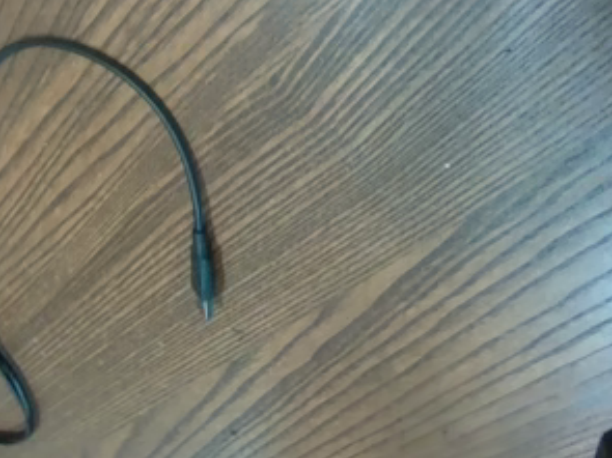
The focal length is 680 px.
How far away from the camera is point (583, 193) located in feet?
0.802

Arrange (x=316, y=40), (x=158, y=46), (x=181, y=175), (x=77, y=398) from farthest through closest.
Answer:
(x=77, y=398)
(x=181, y=175)
(x=158, y=46)
(x=316, y=40)

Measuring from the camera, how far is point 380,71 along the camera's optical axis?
24.6 cm

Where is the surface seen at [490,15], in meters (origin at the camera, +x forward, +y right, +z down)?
(0.223, 0.060, -0.070)

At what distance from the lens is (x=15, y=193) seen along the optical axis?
349mm

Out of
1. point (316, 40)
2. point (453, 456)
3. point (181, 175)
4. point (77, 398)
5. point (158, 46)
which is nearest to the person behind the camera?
point (316, 40)

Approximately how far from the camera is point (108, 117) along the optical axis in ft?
0.986

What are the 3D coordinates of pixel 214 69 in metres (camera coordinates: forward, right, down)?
(0.269, -0.037, -0.065)

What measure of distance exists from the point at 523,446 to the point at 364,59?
0.194 m

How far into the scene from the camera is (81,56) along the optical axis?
0.288 m

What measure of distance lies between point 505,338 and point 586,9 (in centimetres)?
13.8

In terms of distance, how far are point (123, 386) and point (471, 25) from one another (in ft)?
0.965

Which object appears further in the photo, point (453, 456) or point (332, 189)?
point (453, 456)

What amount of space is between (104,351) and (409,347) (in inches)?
7.33

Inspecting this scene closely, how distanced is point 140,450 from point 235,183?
23.1 cm

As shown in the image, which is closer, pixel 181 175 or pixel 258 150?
pixel 258 150

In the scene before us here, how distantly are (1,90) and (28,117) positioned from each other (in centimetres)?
1.8

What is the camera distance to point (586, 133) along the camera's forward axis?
0.233 meters

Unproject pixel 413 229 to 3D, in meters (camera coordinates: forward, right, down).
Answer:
(0.276, 0.043, 0.000)

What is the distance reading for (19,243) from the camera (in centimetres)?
36.9

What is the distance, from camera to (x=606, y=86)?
0.731 ft

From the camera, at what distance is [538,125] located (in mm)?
237

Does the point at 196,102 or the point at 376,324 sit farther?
the point at 376,324
